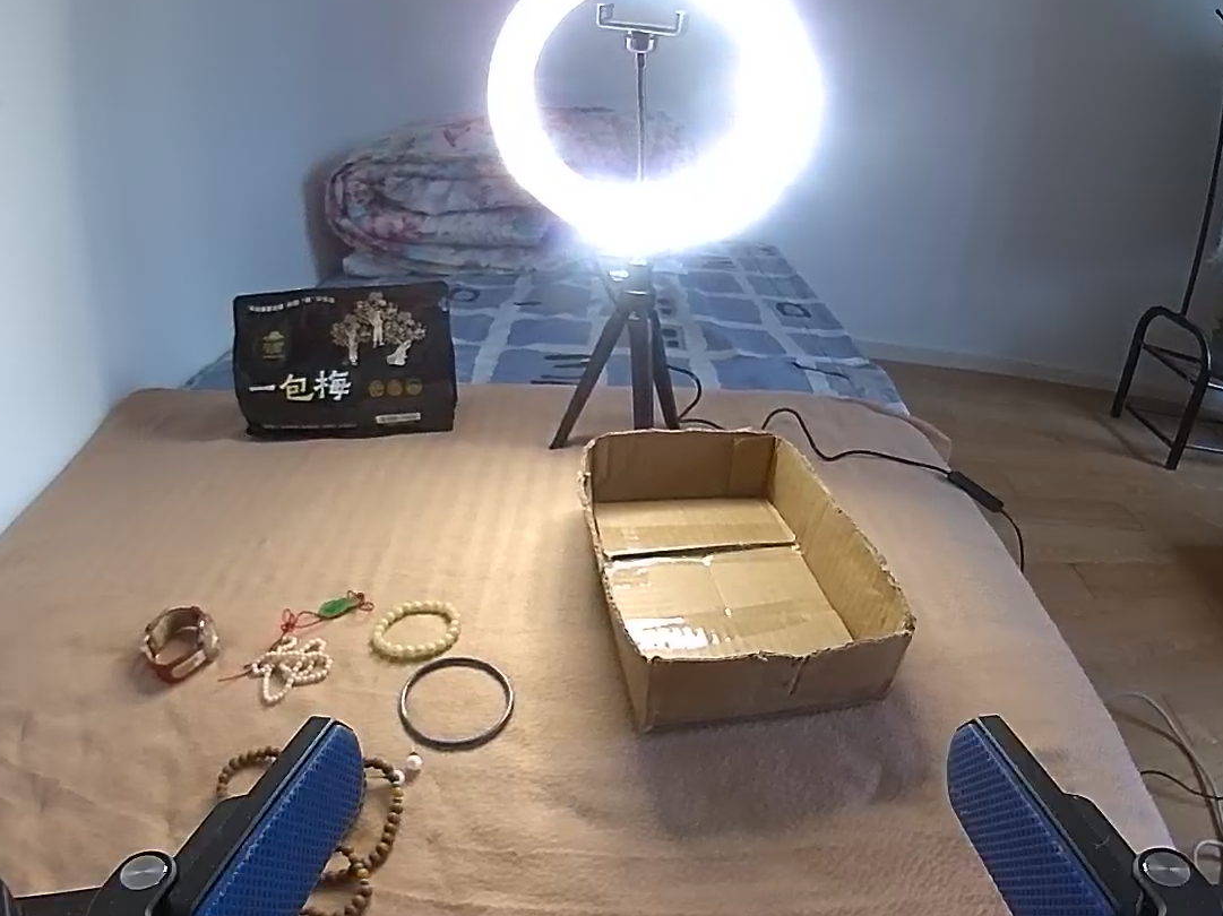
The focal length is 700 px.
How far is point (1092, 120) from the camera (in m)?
1.478
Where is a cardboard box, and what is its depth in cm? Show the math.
Pixel: (748, 603)
Endpoints: (605, 597), (864, 539)
Span in pixels = √((864 - 605)² + (597 - 539)²) = 265 px
Actual span ≈ 18.6 cm
Depth = focal length × actual span / span in pixels = 700 × 18.6 / 265 = 49.1 cm
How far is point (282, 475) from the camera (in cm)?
60.0
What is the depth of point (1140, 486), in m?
1.403
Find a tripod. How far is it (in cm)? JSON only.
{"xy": [635, 296], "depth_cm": 58.6}
